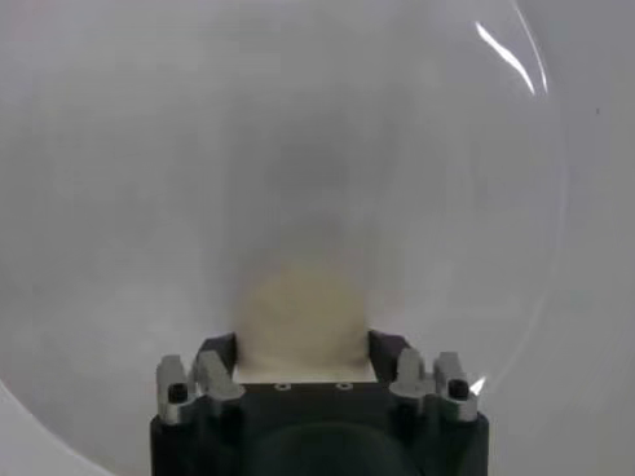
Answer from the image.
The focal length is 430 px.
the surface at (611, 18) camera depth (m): 0.268
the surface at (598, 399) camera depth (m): 0.303
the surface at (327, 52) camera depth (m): 0.219
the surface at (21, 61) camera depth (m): 0.173
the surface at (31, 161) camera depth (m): 0.183
